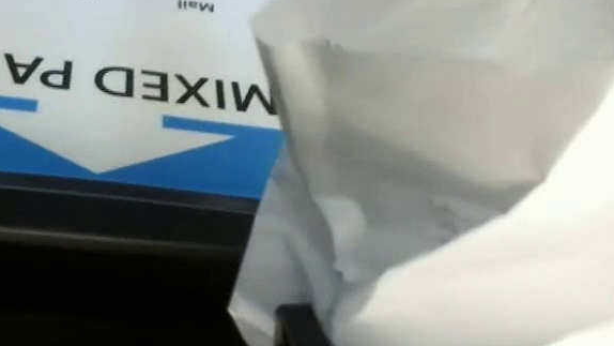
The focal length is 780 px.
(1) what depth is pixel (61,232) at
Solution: 9.4 inches
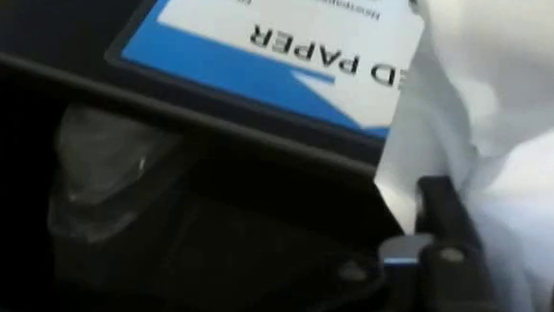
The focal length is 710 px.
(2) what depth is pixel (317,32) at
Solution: 17.3 inches
